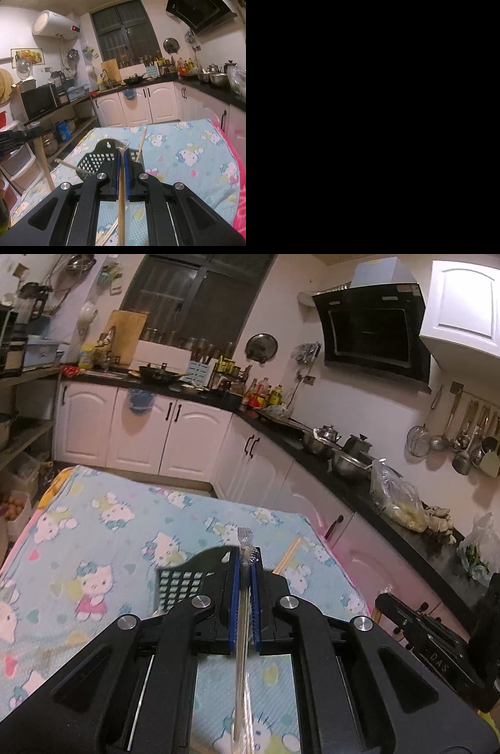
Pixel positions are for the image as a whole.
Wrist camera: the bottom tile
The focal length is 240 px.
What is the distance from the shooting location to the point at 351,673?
0.173 feet

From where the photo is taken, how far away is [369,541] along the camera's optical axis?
0.631 meters

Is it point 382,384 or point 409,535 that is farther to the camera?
point 382,384

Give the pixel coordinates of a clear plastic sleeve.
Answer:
(242, 623)

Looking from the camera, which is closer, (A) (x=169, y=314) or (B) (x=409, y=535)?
(B) (x=409, y=535)

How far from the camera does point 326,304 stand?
1108 mm

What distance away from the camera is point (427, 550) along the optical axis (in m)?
0.503

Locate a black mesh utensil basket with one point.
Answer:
[179,581]

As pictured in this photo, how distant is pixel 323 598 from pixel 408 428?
41.12 inches

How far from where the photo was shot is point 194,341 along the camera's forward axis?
1.677 metres

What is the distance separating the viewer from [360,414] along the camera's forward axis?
130.1cm

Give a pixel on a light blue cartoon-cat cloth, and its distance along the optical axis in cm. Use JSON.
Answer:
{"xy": [90, 530], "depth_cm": 40.0}

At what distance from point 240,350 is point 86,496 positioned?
76.59 inches

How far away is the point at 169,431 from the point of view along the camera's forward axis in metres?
1.503

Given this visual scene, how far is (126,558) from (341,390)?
163.9 cm

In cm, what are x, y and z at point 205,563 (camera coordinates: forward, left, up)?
(28.5, 5.5, -7.4)

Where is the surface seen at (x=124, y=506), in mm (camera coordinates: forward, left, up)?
(504, 295, -9)

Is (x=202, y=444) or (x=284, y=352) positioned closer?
(x=202, y=444)

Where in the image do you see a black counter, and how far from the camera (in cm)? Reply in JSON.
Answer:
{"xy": [360, 488], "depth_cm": 73.7}

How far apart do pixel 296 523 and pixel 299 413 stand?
136.0cm

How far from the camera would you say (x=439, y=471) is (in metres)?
0.856
